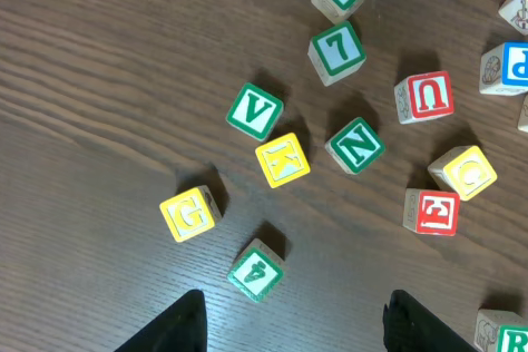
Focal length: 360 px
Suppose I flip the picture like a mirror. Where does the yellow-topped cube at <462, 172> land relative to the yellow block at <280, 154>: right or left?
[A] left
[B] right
[A] left
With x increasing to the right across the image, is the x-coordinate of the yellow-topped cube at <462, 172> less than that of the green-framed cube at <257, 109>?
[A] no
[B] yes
[A] no
